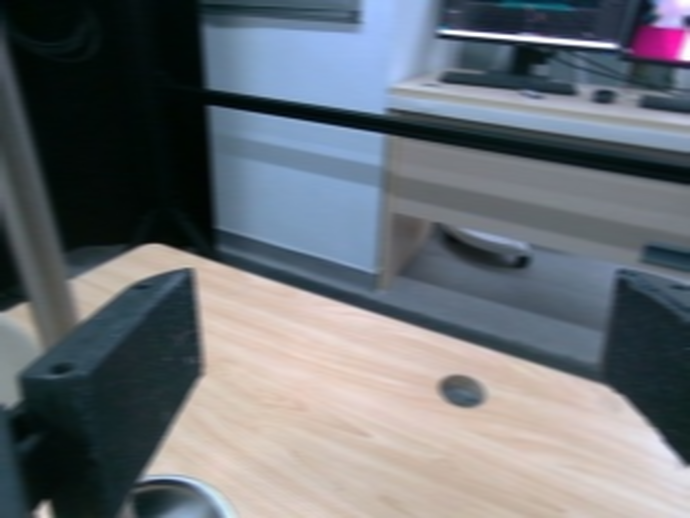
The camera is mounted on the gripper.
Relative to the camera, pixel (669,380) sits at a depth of 75 mm.
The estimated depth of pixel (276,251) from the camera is 1888 mm.
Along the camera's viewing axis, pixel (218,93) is 1349 mm out.
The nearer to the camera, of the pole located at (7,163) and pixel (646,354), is pixel (646,354).
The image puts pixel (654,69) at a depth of 1537 mm.
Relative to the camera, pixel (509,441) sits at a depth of 441 mm.
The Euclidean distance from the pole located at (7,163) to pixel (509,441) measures 440 mm.
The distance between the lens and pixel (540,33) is 1514 mm.
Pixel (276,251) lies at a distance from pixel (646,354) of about 1837 mm.
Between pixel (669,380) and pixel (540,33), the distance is 1732 mm.
